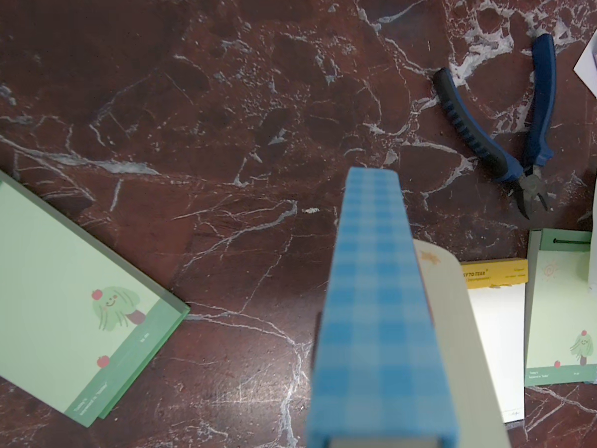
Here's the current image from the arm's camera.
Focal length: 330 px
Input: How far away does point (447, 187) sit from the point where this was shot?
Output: around 11.1 in
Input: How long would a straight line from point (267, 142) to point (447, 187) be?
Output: around 6.2 in
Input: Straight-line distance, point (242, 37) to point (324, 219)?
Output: around 5.4 in
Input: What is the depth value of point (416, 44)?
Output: around 10.9 in
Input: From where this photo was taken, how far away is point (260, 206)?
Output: around 10.4 in
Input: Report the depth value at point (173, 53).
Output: around 10.1 in
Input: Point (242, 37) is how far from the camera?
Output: around 10.3 in
